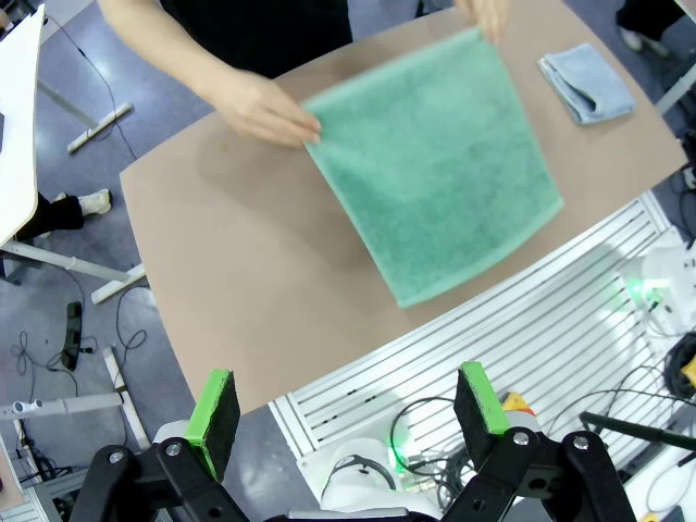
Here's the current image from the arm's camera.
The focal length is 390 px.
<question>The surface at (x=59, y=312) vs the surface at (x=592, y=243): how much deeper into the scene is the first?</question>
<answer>37.2 inches</answer>
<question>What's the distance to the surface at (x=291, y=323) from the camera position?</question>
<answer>26.9 inches</answer>
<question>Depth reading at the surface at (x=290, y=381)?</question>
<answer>26.1 inches</answer>
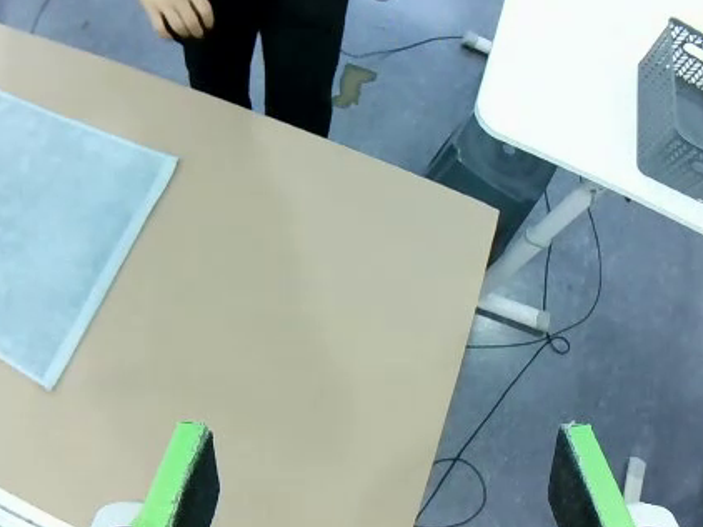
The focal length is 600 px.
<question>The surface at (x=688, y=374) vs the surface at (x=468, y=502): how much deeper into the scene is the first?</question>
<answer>10.1 inches</answer>
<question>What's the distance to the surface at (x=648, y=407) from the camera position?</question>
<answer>68.2 inches</answer>
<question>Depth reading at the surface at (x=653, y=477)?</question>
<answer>65.0 inches</answer>
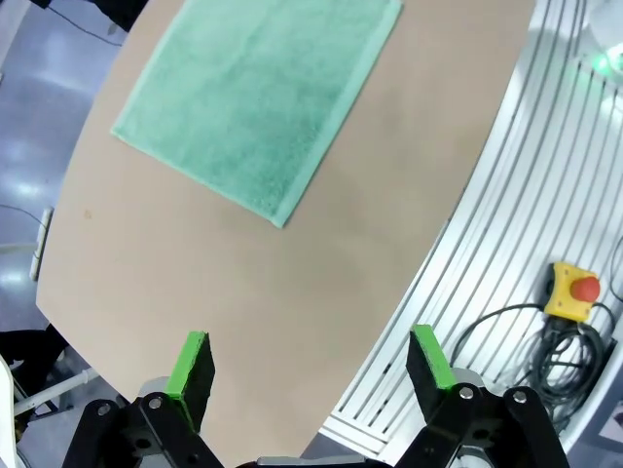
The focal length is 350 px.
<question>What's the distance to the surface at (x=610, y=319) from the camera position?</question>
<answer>17.9 inches</answer>
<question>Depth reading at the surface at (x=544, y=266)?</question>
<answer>19.2 inches</answer>
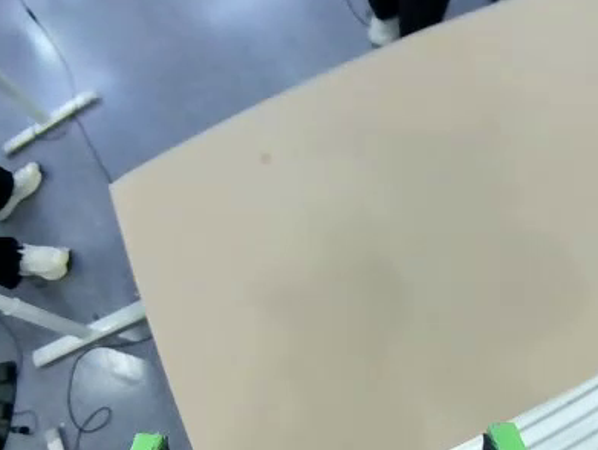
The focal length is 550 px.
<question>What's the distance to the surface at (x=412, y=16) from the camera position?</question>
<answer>61.6 inches</answer>
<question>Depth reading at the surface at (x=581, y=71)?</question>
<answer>31.3 inches</answer>
